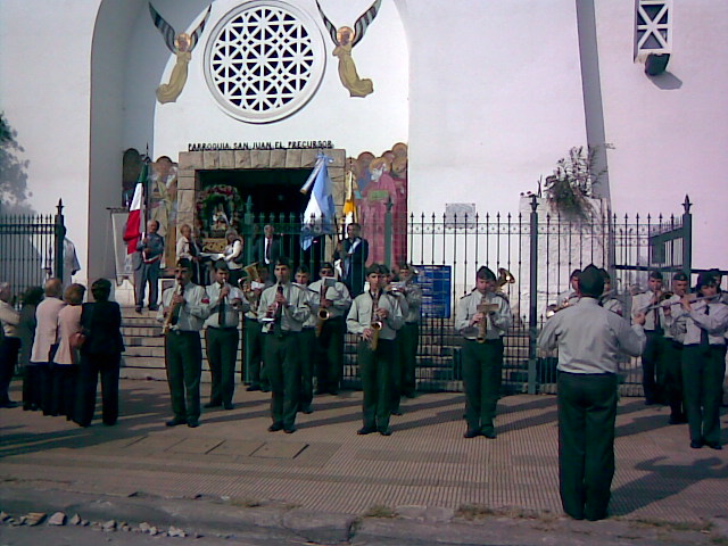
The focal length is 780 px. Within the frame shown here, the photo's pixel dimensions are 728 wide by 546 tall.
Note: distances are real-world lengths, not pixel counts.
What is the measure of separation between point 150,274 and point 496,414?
7.43 metres

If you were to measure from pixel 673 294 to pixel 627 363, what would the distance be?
2262mm

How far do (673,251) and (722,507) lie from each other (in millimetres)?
5297

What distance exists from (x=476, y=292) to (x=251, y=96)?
9.80 meters

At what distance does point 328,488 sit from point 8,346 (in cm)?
550

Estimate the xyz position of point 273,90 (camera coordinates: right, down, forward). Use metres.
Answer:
(-1.98, -4.00, 17.02)

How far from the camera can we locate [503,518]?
5.99 meters

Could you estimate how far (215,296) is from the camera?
397 inches

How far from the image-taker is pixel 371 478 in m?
7.18

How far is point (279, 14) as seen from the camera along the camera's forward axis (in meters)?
17.0

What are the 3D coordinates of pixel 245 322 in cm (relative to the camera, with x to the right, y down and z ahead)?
(-181, 75, 1183)

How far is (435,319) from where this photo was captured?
13.0m

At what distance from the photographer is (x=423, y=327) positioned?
12781mm

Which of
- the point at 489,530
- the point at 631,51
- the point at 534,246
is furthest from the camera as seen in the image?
the point at 631,51

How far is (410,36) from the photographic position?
50.8 feet

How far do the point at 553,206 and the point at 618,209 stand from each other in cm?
171

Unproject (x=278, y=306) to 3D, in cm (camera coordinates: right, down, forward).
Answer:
(-97, 38, 880)

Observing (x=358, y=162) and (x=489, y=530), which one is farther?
(x=358, y=162)

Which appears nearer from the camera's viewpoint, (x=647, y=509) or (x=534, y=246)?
(x=647, y=509)

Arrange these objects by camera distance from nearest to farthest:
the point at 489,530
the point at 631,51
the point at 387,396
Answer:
the point at 489,530, the point at 387,396, the point at 631,51

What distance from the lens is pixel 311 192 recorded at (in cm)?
1582

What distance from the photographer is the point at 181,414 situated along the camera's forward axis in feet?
30.1

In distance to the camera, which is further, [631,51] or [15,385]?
[631,51]
